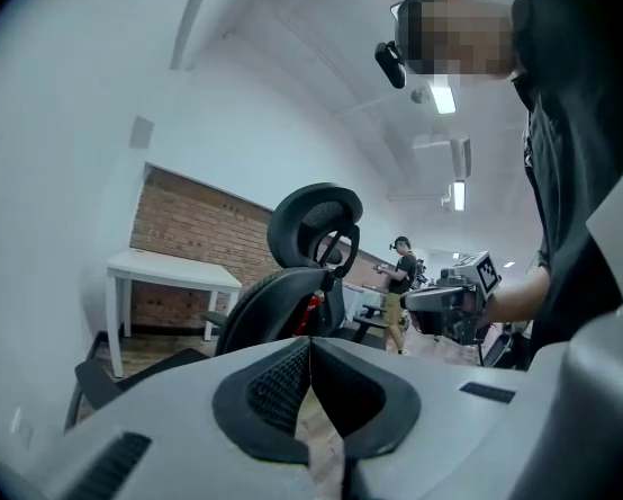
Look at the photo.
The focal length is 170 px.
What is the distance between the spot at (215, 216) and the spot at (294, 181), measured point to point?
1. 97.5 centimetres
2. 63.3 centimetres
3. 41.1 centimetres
1.

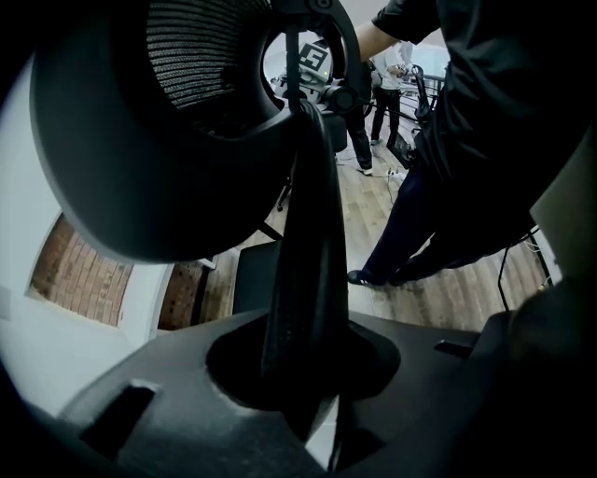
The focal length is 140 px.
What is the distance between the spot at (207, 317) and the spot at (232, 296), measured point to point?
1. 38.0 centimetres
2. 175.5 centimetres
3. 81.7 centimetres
1.

